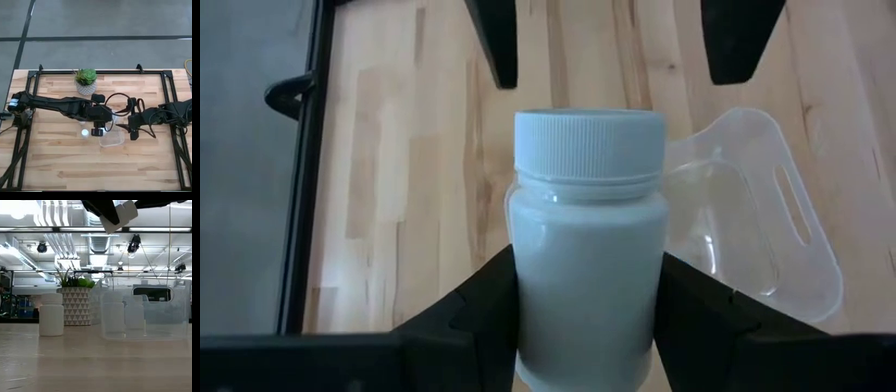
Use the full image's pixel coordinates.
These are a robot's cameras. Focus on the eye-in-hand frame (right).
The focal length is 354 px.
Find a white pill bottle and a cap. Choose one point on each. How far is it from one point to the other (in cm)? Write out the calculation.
White pill bottle: at (589, 228), depth ≈ 7.2 cm
Cap: at (589, 142), depth ≈ 7.1 cm
Gap across the image ≈ 1.7 cm
Depth gap = 7.2 - 7.1 = 0.1 cm
Straight-line distance = √(gap across the image² + depth gap²) = √(1.7² + 0.1²) = 1.7 cm
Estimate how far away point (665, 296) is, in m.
0.086
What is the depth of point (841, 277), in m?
0.266
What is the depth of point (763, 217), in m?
0.290
